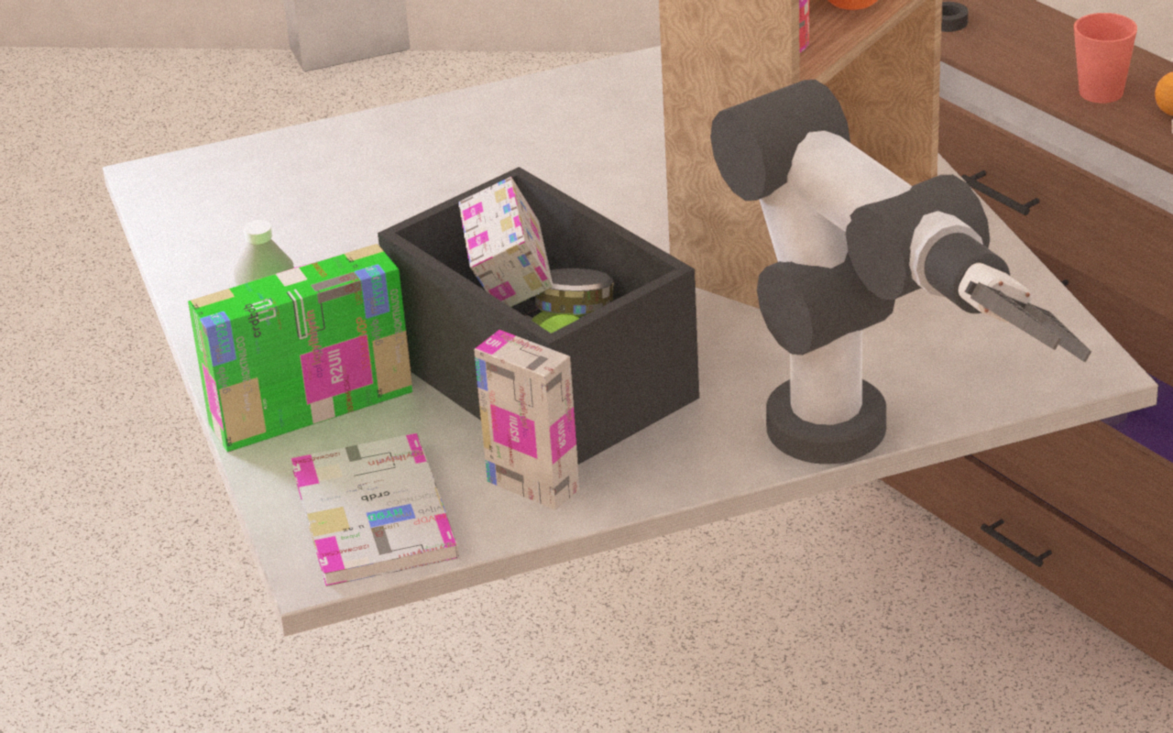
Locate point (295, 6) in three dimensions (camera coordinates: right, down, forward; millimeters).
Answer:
(-582, -719, 5172)

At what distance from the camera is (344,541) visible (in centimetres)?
264.8

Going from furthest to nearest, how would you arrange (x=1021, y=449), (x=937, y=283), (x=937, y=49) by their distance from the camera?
(x=1021, y=449)
(x=937, y=49)
(x=937, y=283)

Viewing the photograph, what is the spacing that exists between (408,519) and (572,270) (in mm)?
361

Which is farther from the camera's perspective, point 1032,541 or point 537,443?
point 1032,541

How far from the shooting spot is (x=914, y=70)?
3.083m

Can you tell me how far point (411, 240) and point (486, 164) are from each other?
444 mm

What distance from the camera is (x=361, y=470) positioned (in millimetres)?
2744

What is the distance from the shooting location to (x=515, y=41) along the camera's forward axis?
5271 mm

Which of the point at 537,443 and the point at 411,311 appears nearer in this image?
the point at 537,443

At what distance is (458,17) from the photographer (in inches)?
206.89

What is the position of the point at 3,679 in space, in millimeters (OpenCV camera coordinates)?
(-853, 458, 3785)

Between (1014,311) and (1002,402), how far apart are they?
17.63 inches

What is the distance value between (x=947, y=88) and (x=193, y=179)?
1135 millimetres

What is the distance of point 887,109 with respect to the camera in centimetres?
313.7

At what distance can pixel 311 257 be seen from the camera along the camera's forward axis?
3128mm

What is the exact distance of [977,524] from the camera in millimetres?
3879
